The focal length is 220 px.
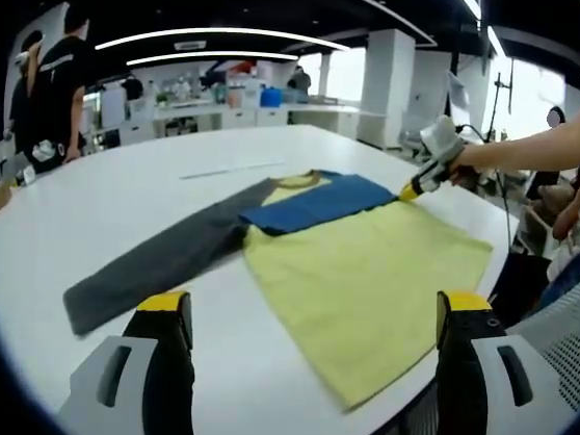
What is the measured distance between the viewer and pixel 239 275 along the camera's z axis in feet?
0.850

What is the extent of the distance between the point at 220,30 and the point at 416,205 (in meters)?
5.398

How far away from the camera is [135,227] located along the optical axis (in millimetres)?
321

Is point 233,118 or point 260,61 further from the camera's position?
point 260,61

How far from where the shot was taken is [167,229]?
0.325 metres

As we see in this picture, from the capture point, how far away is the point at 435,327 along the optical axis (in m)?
0.185

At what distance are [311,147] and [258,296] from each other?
2.191 feet

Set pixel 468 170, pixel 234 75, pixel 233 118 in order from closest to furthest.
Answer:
pixel 468 170 → pixel 233 118 → pixel 234 75

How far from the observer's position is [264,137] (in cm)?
89.7

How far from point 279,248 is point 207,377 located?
0.642 ft

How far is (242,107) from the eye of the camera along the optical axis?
232.2 cm

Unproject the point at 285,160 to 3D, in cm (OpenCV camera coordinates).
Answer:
(-1.5, -16.6, 63.6)

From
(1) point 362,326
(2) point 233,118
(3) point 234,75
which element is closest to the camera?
(1) point 362,326

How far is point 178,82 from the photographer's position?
4.290m

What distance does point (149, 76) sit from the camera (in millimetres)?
3964

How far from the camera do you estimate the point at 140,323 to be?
0.072m

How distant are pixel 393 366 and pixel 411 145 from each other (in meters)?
3.494

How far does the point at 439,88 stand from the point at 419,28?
137.0 centimetres

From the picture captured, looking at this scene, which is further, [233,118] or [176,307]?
[233,118]

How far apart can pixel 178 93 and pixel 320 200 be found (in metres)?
5.610

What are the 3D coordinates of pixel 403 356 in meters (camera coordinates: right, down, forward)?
(0.106, 0.139, 0.163)

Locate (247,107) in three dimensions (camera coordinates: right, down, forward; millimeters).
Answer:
(-520, -1270, 2334)

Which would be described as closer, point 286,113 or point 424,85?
point 286,113
